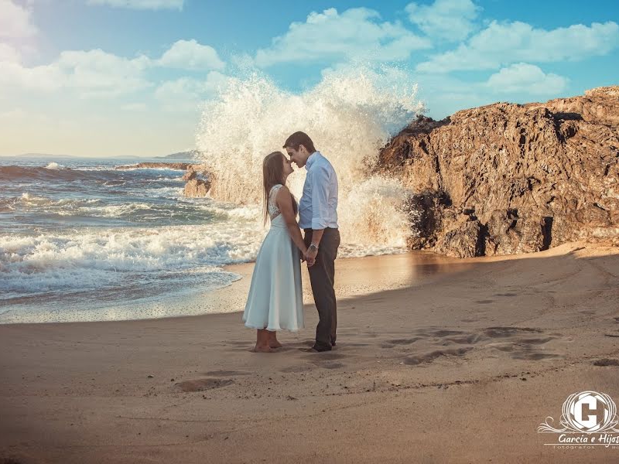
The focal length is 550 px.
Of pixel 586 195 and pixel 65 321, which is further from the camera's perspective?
pixel 586 195

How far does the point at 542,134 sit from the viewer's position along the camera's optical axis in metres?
10.5

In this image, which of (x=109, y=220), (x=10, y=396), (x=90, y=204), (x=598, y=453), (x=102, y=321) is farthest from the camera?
(x=90, y=204)

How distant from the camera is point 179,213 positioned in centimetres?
2016

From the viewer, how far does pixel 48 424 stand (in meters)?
2.83

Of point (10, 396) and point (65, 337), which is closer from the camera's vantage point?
point (10, 396)

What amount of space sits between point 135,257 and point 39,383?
6827 mm

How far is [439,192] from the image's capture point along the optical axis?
1216 centimetres

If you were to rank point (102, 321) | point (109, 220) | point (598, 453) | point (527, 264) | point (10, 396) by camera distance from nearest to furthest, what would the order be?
point (598, 453), point (10, 396), point (102, 321), point (527, 264), point (109, 220)

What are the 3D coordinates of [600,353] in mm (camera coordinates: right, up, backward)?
(2052, -853, -3879)

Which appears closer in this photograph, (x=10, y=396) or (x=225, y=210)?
(x=10, y=396)

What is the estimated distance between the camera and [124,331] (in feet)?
18.4

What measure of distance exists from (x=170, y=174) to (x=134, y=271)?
168 feet

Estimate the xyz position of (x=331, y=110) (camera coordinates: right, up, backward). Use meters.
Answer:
(0.57, 3.14, -14.16)

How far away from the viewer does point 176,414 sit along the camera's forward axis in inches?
118

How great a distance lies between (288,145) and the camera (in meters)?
4.58

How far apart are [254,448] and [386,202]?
32.6 feet

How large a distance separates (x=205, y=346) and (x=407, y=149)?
31.0 ft

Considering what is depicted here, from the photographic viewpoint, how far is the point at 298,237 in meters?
4.39

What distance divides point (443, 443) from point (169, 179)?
4733 cm

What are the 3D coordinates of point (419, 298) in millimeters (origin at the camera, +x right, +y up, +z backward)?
(1389, -833, -6934)

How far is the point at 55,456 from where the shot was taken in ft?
8.13

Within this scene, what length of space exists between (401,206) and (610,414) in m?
9.22
